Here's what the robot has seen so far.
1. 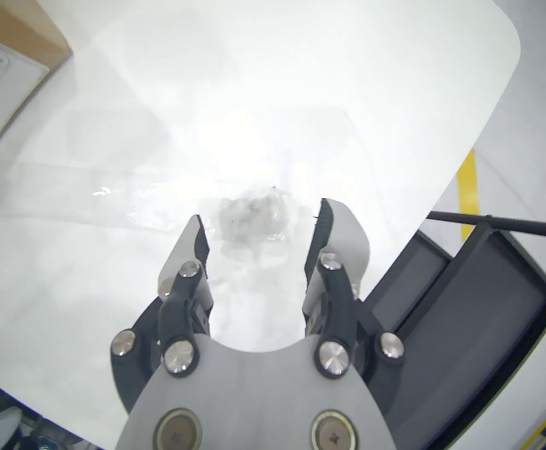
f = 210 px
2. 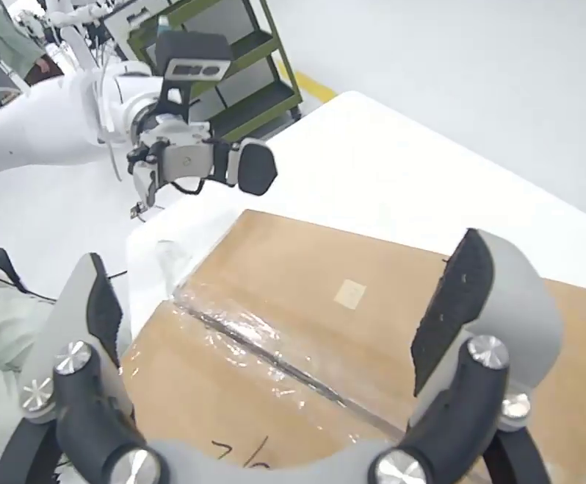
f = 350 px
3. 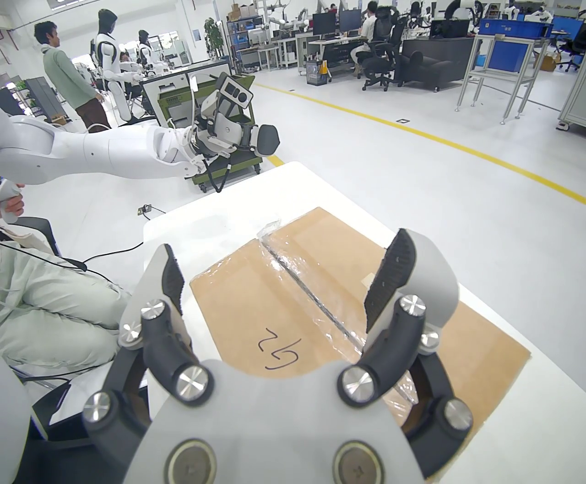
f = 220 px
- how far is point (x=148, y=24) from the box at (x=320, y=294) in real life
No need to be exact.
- approximately 6.95 m
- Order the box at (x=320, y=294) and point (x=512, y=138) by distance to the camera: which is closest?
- the box at (x=320, y=294)
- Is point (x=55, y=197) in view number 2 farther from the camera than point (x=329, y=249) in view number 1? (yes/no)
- yes
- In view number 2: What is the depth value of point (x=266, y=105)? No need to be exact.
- approximately 1.93 m
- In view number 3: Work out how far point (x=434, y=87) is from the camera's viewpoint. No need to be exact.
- approximately 2.95 m
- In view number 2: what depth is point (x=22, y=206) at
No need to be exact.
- approximately 2.81 m
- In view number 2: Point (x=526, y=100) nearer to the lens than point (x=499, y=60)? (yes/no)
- yes
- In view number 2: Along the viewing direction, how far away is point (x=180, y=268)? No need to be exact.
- approximately 0.62 m
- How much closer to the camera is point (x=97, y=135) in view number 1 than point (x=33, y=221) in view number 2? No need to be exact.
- 2.37 m
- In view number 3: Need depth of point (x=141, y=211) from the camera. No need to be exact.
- approximately 1.91 m
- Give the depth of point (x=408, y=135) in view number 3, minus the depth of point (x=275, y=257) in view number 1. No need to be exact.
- 1.94 m
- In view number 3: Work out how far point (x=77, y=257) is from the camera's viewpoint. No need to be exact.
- approximately 1.62 m
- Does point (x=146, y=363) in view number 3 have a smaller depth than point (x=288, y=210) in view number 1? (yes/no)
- yes
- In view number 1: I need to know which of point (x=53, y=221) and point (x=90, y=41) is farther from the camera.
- point (x=53, y=221)
